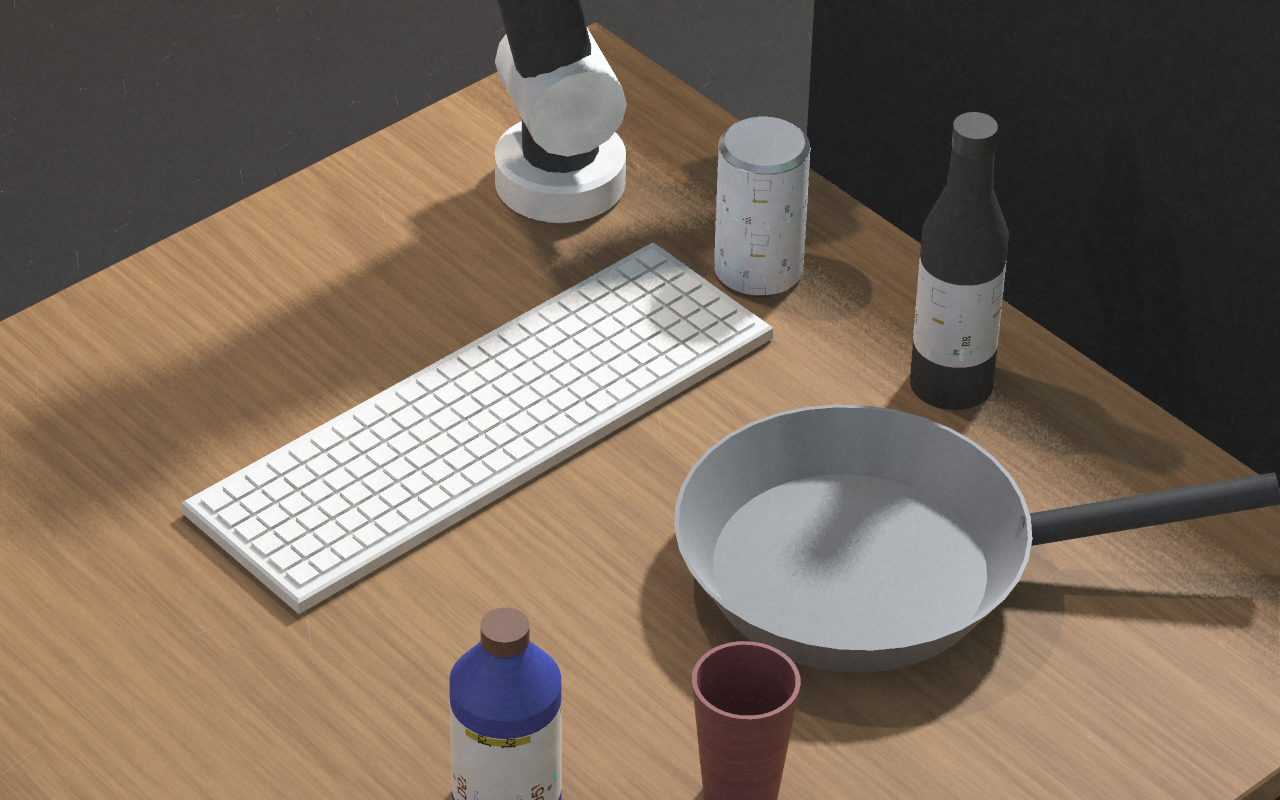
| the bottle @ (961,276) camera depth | 2.60m |
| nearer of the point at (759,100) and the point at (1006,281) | the point at (1006,281) |
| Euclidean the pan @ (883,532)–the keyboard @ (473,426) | 0.30m |
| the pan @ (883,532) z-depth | 2.58m |
